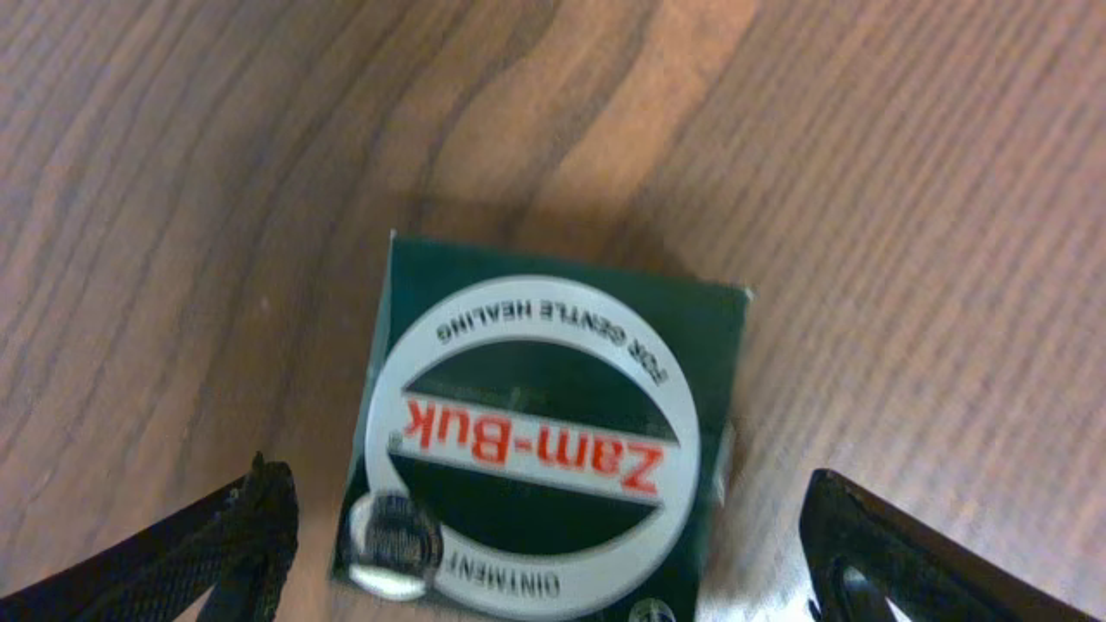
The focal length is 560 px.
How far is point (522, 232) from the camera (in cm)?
12.0
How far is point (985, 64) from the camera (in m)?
0.11
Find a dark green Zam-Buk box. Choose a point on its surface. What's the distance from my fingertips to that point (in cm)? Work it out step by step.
Where the fingertips would meet: pixel (546, 514), depth ≈ 9.5 cm
Dark green Zam-Buk box: pixel (543, 439), depth ≈ 9.1 cm
Ahead = object depth − fingertip depth = 9.1 − 9.5 = -0.4 cm
Right of the fingertips ≈ 0.0 cm
Down from the fingertips ≈ -1.4 cm
Total distance = √(ahead² + right² + down²) = √((-0.4)² + 0.0² + (-1.4)²) = 1.5 cm
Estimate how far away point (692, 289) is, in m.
0.09
